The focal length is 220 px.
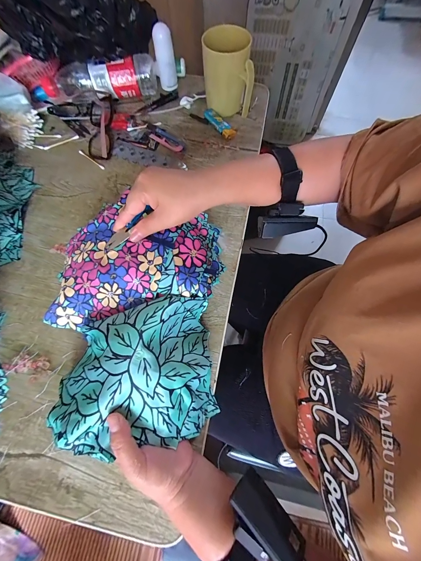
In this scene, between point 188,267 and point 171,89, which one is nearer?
point 188,267

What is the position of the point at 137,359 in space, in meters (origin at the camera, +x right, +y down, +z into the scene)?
(-0.076, 0.083, 0.236)

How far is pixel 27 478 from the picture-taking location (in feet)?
0.895

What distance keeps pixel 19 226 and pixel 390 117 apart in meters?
2.257

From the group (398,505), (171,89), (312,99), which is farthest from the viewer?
(312,99)

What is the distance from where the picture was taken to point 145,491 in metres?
0.217

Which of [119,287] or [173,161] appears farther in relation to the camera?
[173,161]

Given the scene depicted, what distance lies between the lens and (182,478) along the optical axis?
0.776ft

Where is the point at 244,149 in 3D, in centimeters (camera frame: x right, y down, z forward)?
(6.6, -25.6, 43.8)

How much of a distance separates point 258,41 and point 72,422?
1460 mm

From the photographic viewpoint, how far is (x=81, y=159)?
1.416 feet

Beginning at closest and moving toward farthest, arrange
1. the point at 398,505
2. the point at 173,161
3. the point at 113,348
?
1. the point at 398,505
2. the point at 113,348
3. the point at 173,161

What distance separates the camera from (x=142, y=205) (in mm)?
258

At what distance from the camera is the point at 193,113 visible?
0.470 metres

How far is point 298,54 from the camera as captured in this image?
102.6 centimetres

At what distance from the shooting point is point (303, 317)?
313mm

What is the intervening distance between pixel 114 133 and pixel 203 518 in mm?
608

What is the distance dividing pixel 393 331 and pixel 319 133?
162.0 cm

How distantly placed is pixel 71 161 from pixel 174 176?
0.317m

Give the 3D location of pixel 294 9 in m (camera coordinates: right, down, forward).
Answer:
(0.334, -1.084, 0.900)

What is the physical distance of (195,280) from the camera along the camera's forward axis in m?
0.278

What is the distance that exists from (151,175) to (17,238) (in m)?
0.293
